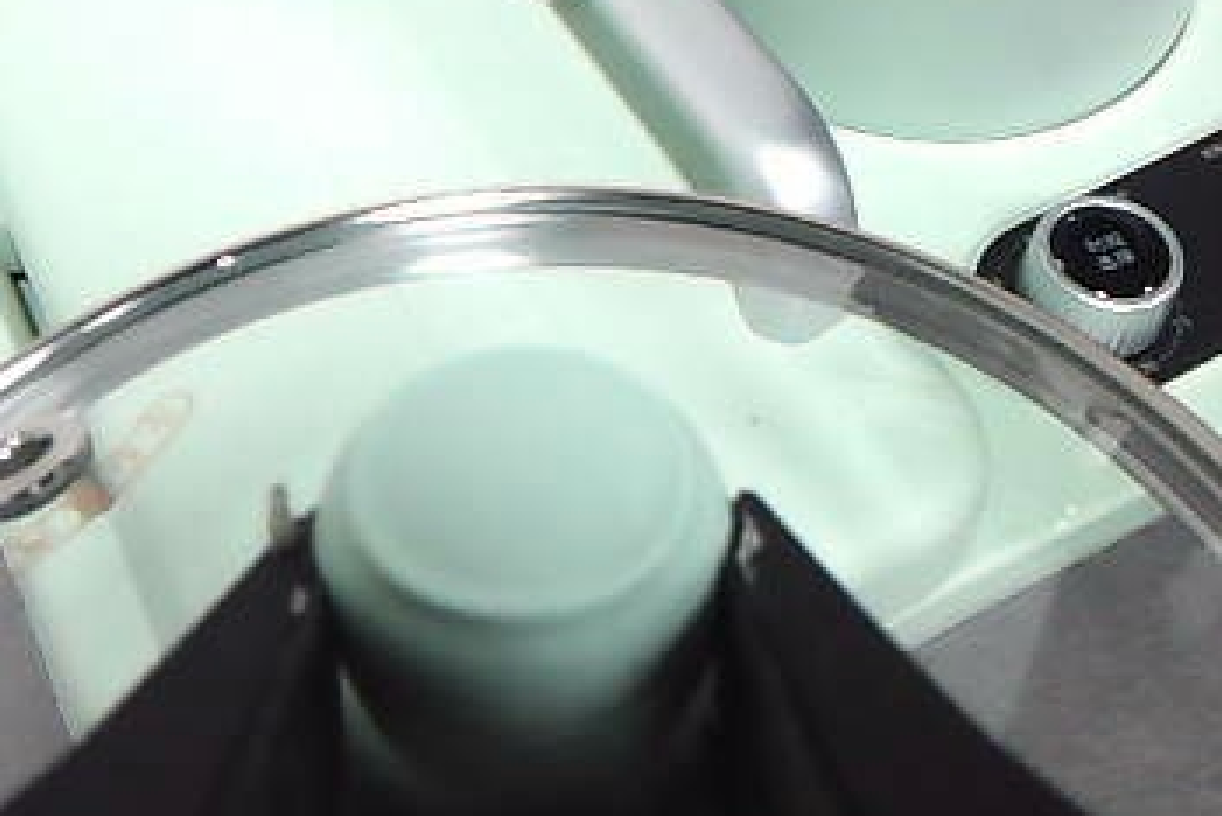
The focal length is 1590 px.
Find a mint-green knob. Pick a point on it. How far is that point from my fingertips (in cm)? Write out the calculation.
Where the fingertips would meet: at (539, 559), depth ≈ 12.3 cm
Mint-green knob: at (519, 527), depth ≈ 10.6 cm
Ahead = object depth - fingertip depth = 10.6 - 12.3 = -1.7 cm
Right of the fingertips ≈ -0.1 cm
Down from the fingertips ≈ -0.6 cm
Straight-line distance = √(ahead² + right² + down²) = √((-1.7)² + (-0.1)² + (-0.6)²) = 1.8 cm
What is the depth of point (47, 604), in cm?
17.2
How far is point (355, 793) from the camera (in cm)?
11.2
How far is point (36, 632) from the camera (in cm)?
17.1
